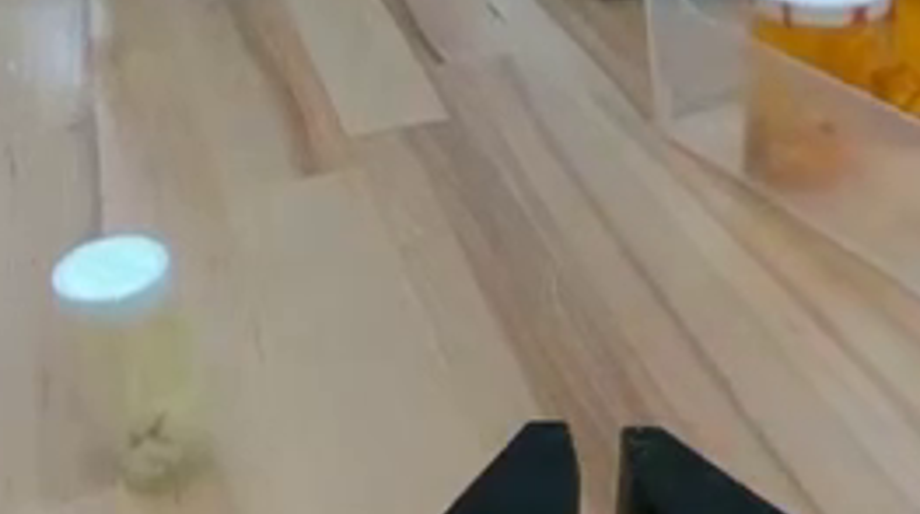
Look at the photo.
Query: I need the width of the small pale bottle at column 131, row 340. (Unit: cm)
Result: 2.7 cm
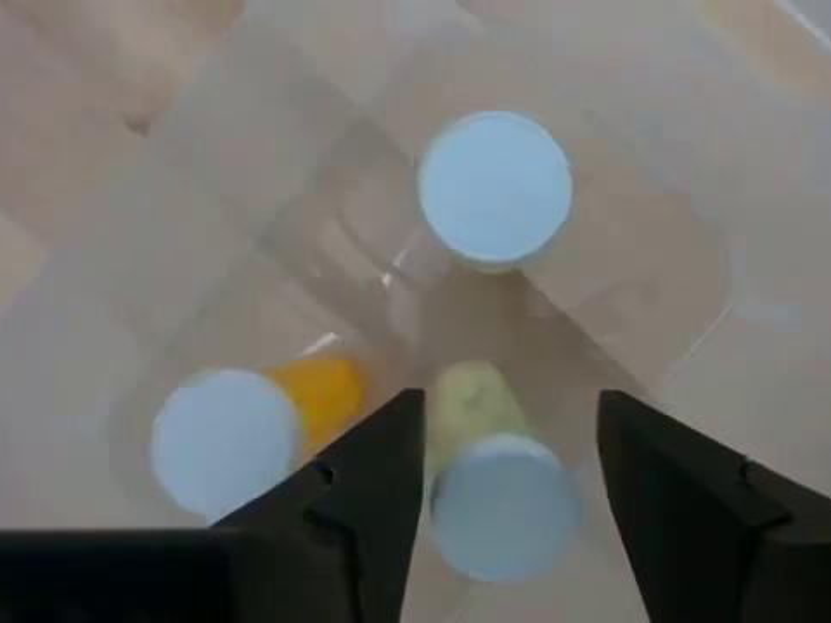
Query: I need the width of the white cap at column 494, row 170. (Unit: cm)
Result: 2.6 cm
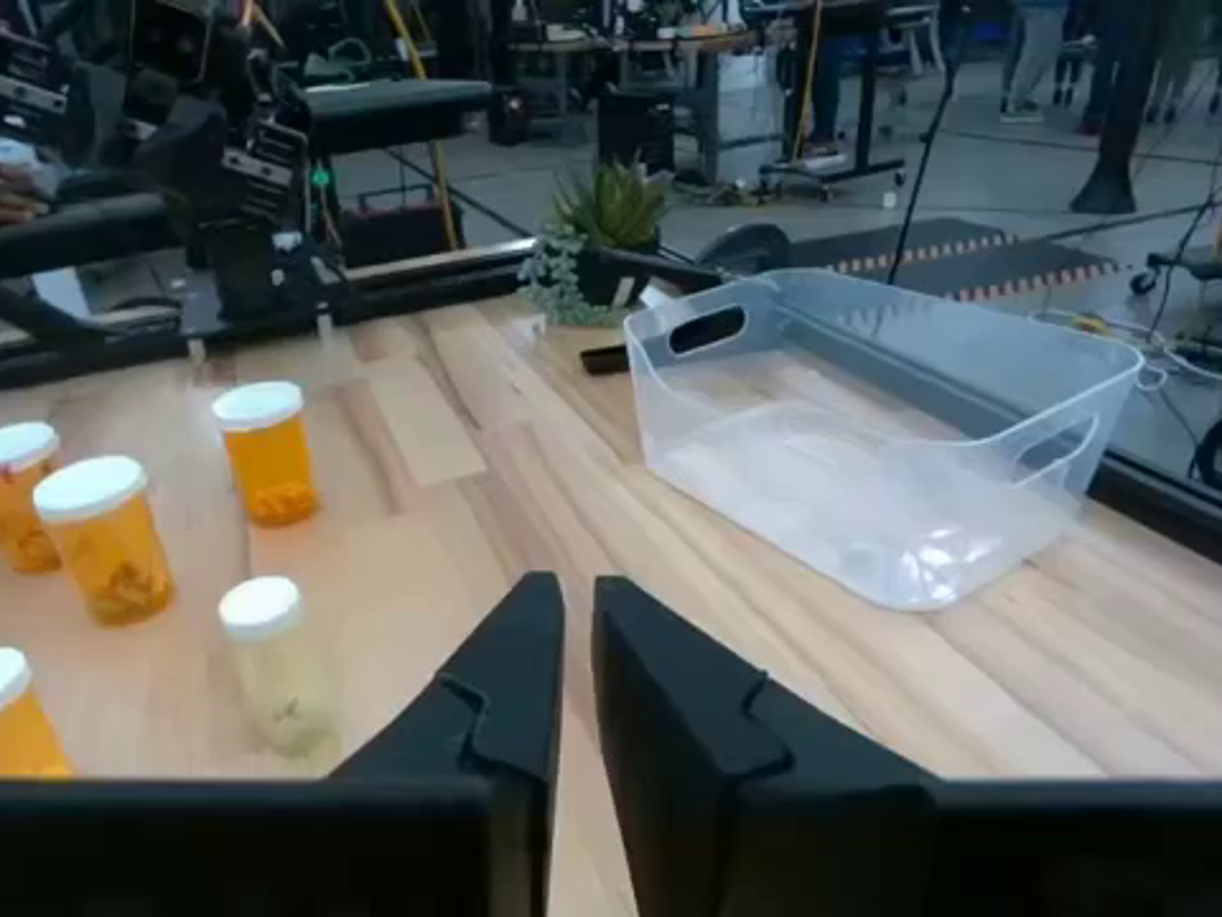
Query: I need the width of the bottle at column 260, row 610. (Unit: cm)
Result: 2.8 cm
